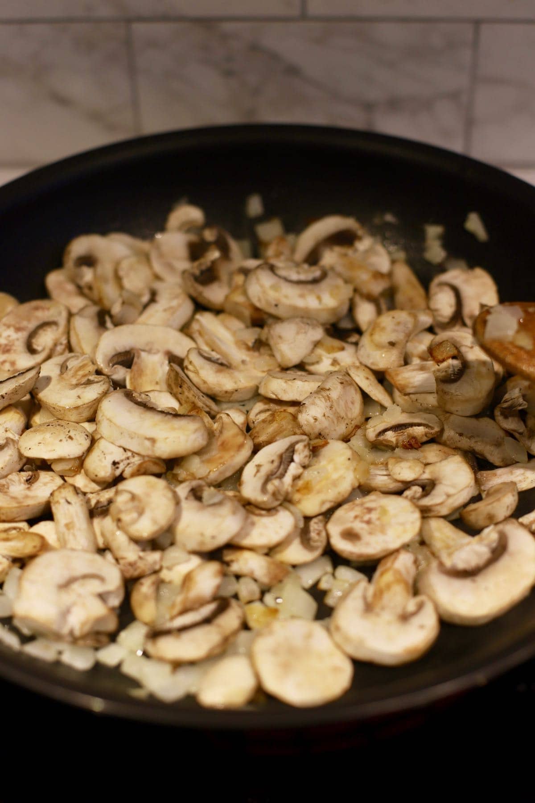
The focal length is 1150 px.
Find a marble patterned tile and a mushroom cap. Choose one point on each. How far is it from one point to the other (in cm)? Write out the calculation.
Marble patterned tile: at (306, 76), depth ~ 67.2 cm
Mushroom cap: at (300, 663), depth ~ 44.5 cm
Offset across the image ~ 29.1 cm
Depth offset = 67.2 - 44.5 = 22.7 cm
Straight-line distance = sqrt(offset across the image**2 + depth offset**2) = sqrt(29.1**2 + 22.7**2) = 36.9 cm
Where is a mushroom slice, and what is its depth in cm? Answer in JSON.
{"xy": [386, 616], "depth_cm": 45.7}
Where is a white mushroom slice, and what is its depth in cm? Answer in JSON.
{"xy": [148, 425], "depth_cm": 50.8}
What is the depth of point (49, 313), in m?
0.59
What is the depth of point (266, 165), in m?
0.65
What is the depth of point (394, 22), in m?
0.65
